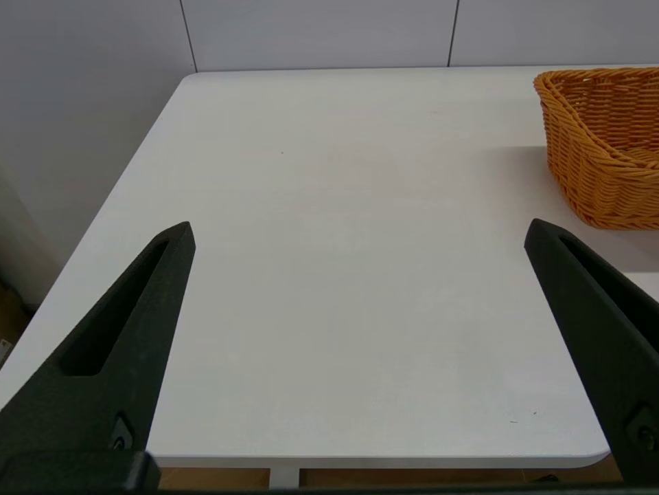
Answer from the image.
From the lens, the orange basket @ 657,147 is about 0.50 m away.
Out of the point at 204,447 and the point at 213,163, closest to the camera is the point at 204,447.
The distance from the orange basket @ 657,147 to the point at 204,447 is 0.56 m.
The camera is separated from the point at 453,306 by 0.35 m.
